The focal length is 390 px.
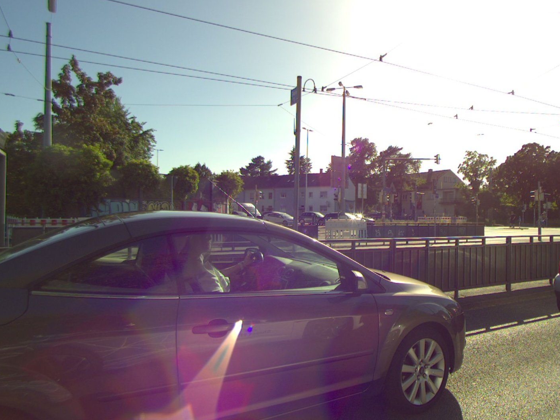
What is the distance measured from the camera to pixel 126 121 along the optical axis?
4805 cm

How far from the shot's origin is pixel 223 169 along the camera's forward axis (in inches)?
1227

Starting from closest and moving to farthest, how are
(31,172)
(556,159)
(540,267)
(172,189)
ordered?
(540,267)
(31,172)
(172,189)
(556,159)

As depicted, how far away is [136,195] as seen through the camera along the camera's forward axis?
76.0 ft

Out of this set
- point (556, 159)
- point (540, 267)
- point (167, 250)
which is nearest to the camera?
point (167, 250)

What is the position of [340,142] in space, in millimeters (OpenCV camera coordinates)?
(5419, -5720, 34415)

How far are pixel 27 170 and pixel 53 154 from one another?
1400 mm

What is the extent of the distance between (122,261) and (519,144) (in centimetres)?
7652

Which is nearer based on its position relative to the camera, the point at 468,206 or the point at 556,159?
the point at 556,159

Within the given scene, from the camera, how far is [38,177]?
20150 mm

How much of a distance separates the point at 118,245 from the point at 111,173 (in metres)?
27.8

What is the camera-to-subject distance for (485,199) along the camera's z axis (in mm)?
58087

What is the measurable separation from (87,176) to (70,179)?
77 centimetres

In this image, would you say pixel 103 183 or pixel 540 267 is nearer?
pixel 540 267

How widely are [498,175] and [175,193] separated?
202ft

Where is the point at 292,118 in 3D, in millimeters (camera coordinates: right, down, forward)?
(173, -1130, 5035)

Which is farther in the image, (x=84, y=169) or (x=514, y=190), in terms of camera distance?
(x=514, y=190)

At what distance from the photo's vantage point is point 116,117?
46893 mm

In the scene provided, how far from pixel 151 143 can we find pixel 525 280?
5093cm

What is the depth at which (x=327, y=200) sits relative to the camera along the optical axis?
7798 centimetres

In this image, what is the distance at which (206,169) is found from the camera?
38.5m

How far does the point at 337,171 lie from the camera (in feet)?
114

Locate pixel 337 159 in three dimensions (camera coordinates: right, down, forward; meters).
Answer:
(5.20, -4.38, 34.70)
